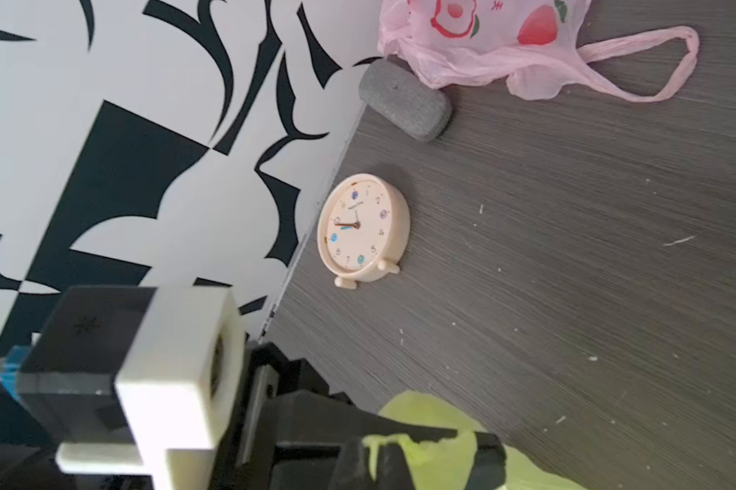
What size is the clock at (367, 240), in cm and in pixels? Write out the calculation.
Physical size: about 13.0 cm
Edge pixels: (345, 179), (381, 278)
Size in the image = sqrt((381 - 345)^2 + (278 - 179)^2) = 105 px
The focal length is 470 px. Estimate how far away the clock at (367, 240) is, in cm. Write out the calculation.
Depth = focal length * physical size / size in the image = 470 * 13.0 / 105 = 58.2 cm
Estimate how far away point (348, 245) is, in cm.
57.1
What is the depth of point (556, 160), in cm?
46.5
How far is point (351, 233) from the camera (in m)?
0.574
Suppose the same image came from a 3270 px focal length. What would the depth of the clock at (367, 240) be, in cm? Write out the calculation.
Depth = focal length * physical size / size in the image = 3270 * 13.0 / 105 = 404.9 cm
